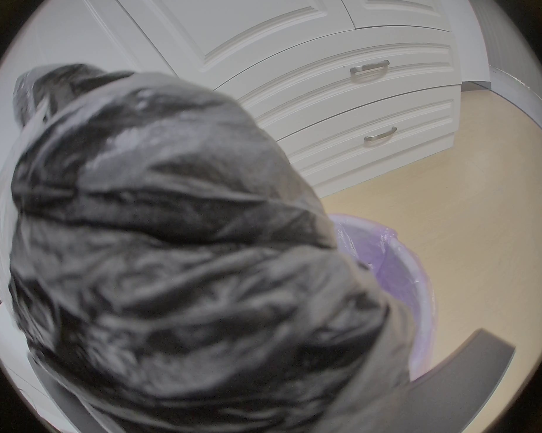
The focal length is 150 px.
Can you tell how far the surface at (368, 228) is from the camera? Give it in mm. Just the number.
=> 156
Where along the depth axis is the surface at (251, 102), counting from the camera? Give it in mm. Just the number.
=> 292
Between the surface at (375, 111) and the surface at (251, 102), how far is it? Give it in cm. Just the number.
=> 31
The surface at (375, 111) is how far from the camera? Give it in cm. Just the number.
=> 30
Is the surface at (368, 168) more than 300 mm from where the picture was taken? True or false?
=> True.
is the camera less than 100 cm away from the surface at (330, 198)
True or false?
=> True.
